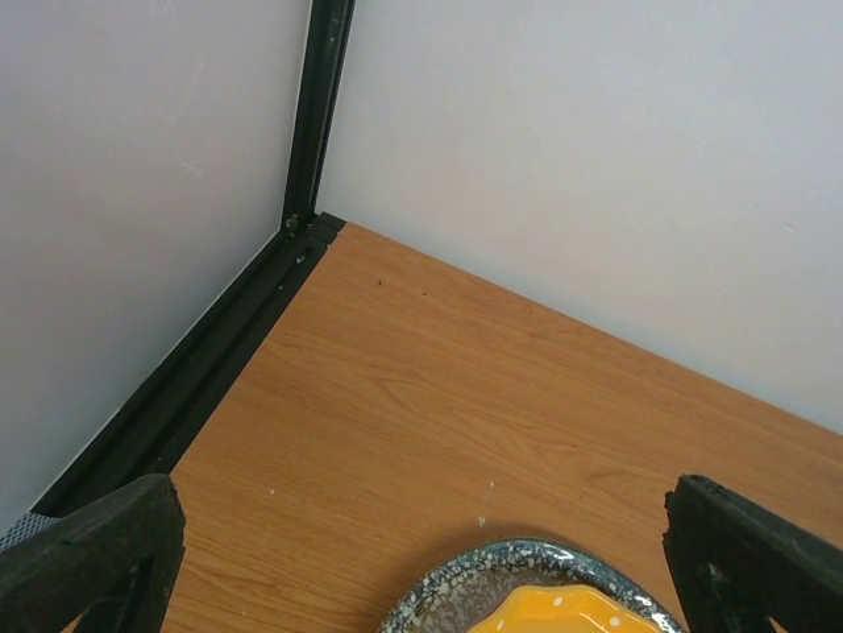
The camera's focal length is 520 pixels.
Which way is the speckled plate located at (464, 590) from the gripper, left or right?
right
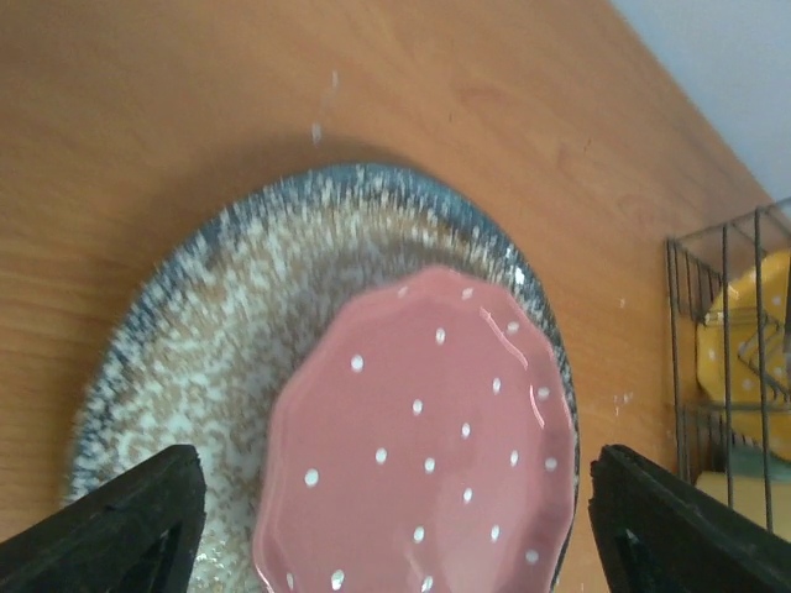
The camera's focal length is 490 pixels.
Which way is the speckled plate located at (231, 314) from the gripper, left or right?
left
